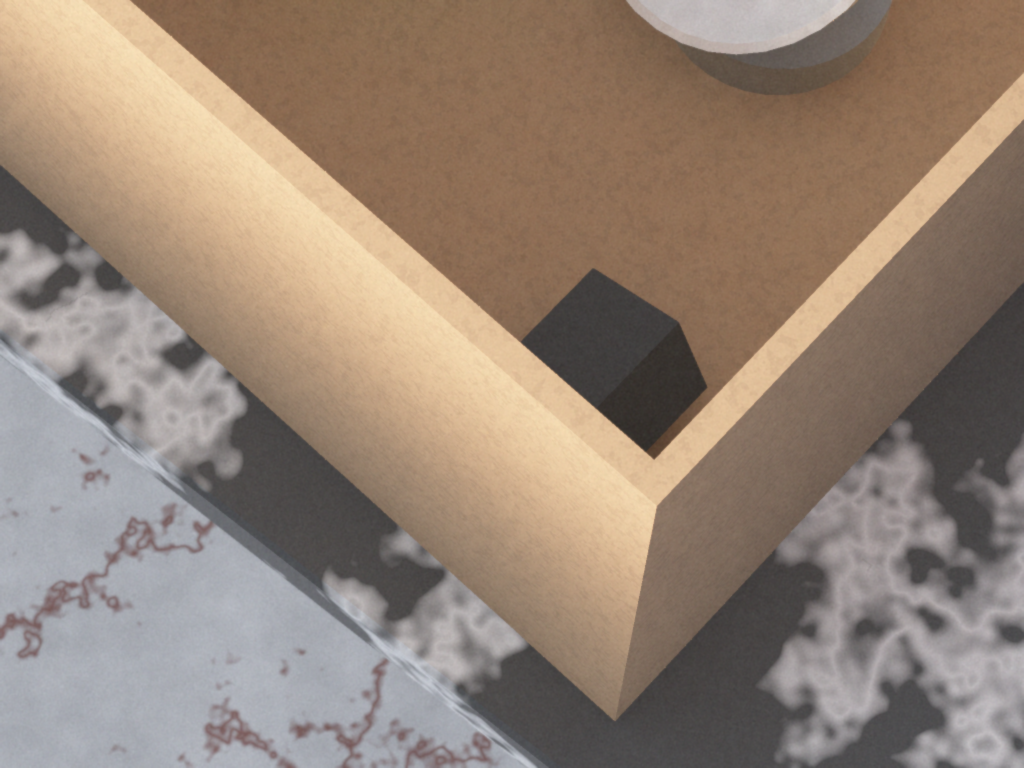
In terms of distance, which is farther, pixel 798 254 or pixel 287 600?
pixel 287 600

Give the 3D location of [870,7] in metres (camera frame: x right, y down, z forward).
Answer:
(0.107, -0.112, 0.856)

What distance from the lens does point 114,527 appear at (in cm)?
153.8

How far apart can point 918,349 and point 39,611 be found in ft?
2.784

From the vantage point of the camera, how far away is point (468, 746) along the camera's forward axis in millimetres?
1502

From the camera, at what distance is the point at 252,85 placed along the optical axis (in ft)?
2.846

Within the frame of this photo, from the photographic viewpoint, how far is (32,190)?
85.6cm

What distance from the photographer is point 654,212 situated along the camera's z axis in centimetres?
85.5

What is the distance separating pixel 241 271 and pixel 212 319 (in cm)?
7.7

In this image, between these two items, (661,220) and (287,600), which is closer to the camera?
(661,220)

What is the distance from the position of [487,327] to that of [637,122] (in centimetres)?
26.4

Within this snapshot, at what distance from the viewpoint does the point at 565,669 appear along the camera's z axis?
0.806 m

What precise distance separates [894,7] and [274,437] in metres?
0.231

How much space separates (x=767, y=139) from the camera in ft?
2.831

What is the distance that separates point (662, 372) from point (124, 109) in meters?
0.189

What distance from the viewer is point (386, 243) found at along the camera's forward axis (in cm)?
61.9

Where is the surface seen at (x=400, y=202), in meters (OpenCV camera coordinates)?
(-0.033, -0.054, 0.856)

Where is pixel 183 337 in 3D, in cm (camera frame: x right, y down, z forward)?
(-9.7, -1.4, 84.6)

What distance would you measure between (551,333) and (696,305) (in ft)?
0.190

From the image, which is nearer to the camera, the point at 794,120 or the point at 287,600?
the point at 794,120

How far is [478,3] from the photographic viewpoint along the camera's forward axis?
877 mm
